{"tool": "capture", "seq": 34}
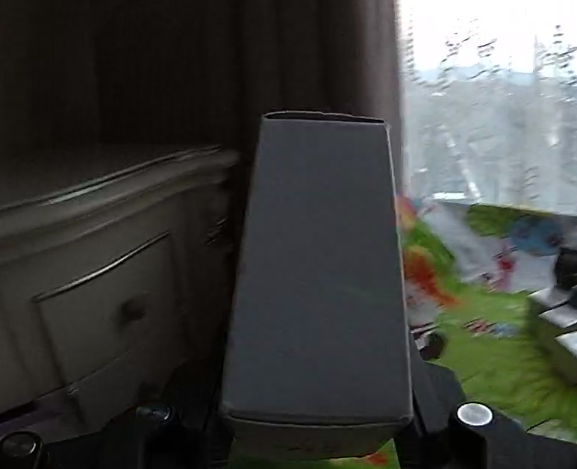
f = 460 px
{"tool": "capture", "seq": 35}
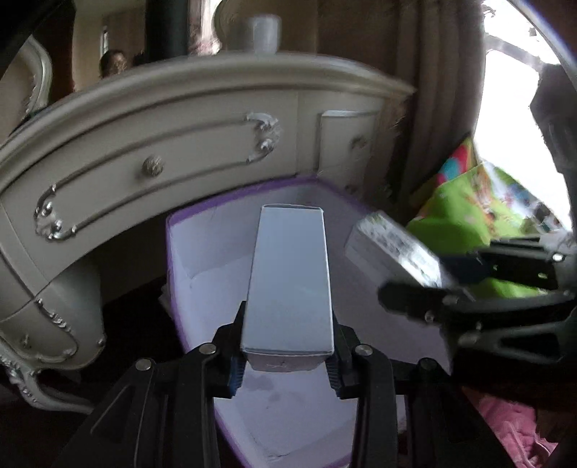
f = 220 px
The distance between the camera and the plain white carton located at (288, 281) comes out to 9.6 cm.
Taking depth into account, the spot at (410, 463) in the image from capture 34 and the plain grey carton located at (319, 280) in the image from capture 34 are 4.1 cm apart.
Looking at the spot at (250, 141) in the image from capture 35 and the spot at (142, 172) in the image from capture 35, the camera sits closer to the spot at (142, 172) in the image from capture 35.
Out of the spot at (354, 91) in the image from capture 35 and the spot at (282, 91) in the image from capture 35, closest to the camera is the spot at (282, 91) in the image from capture 35.
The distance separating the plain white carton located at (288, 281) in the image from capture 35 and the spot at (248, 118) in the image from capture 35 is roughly 28.8 cm.
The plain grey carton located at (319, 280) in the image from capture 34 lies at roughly 9.2 cm from the camera.
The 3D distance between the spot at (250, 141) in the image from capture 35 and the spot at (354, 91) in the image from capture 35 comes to 22.0 cm.
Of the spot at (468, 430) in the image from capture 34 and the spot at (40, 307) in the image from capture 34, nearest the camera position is the spot at (468, 430) in the image from capture 34.
